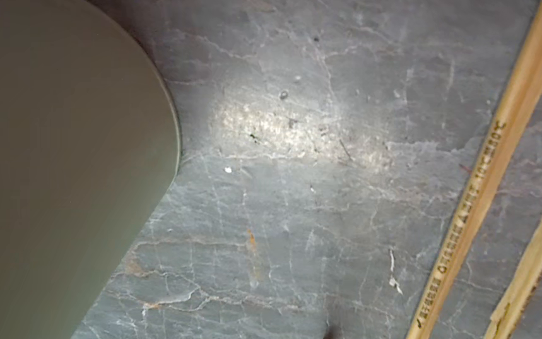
**From where this photo was taken, how far away is the grey marbled tabletop at (291, 126)? Give it in cm. Round it.**
That's 17 centimeters.

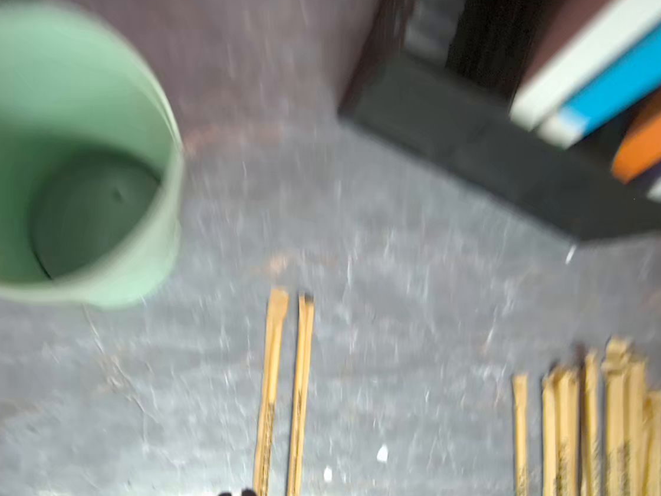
**From where this photo was taken, how far away is the surface at (644, 390)? Give it in cm. Round it.**
That's 43 centimeters.

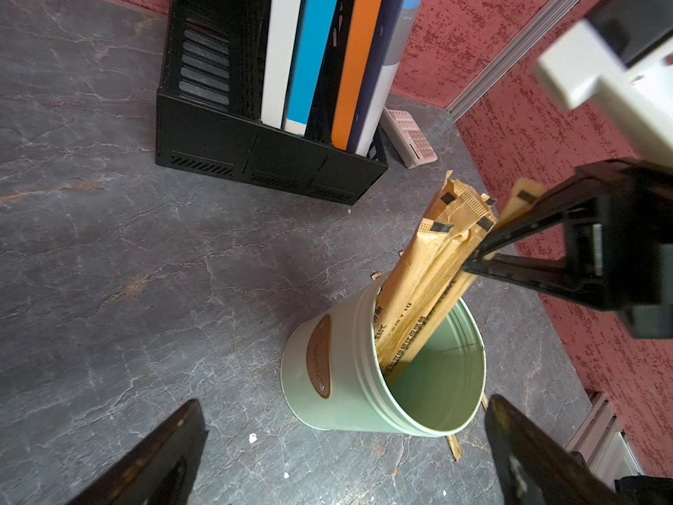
**From where this photo was taken, how far away is the surface at (390, 322)? Give it in cm. Round it.**
That's 19 centimeters.

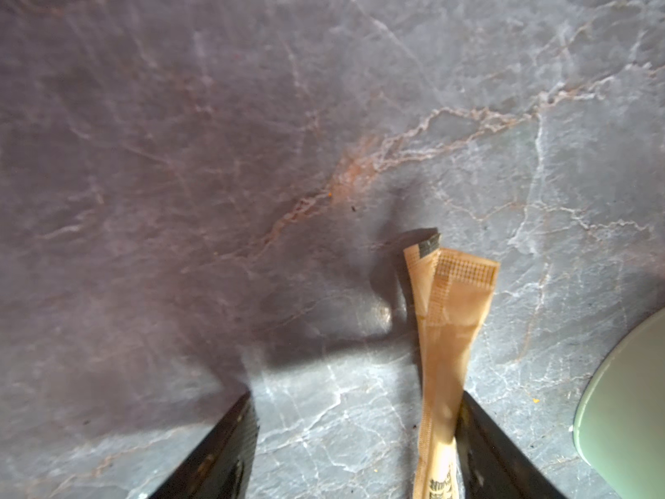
**From where this photo was taken, how far away is the surface at (120, 104)? Give it in cm. Round it.**
That's 7 centimeters.

